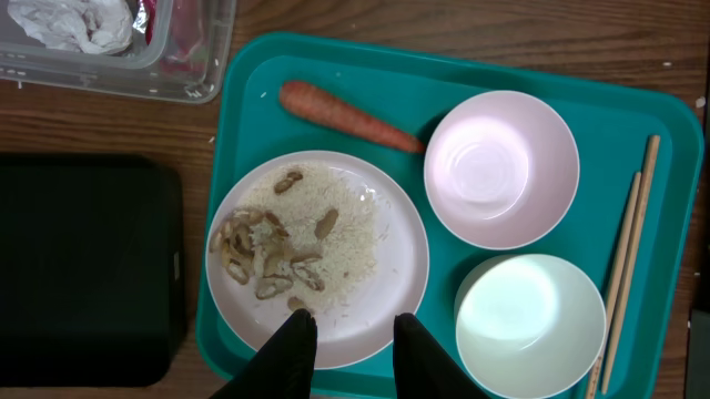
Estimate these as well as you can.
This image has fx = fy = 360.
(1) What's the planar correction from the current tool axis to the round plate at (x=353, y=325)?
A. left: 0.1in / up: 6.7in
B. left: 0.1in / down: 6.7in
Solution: B.
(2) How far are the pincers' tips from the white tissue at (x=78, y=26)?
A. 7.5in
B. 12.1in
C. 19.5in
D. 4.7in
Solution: B.
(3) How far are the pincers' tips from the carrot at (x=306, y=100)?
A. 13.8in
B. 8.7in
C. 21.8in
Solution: B.
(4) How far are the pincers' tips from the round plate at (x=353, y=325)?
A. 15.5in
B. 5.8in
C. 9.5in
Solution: C.
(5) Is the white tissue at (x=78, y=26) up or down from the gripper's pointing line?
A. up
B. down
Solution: A.
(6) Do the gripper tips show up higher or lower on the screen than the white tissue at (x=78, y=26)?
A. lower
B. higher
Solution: A.
